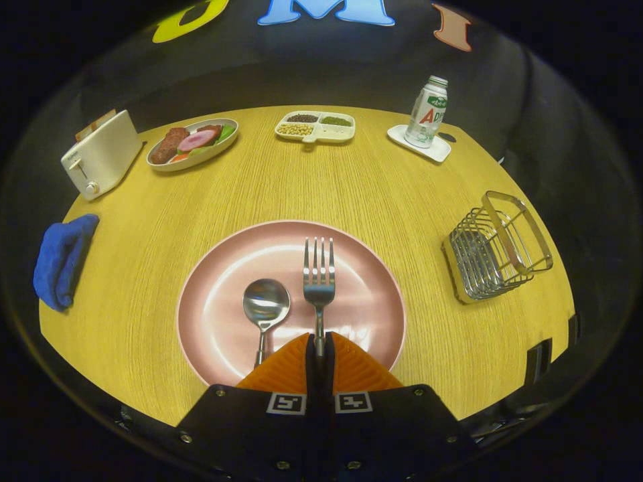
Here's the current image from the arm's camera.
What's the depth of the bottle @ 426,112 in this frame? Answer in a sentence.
The z-distance from the camera to the bottle @ 426,112 is 323 mm.
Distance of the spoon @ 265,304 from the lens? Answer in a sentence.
From the viewpoint of this photo, the spoon @ 265,304 is 177 mm away.
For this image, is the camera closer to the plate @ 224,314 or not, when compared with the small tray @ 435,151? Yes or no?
Yes.
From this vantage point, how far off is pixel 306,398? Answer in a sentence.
From the look of it, pixel 306,398 is 62 mm from the camera.
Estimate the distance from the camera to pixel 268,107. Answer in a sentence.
The depth at pixel 268,107 is 500 mm.
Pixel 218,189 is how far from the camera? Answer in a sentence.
Looking through the camera, pixel 218,189 is about 281 mm away.
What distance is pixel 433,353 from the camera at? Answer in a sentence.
The camera sees pixel 433,353 at a depth of 165 mm.
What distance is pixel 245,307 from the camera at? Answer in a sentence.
The distance between the lens and pixel 245,307 is 174 mm.
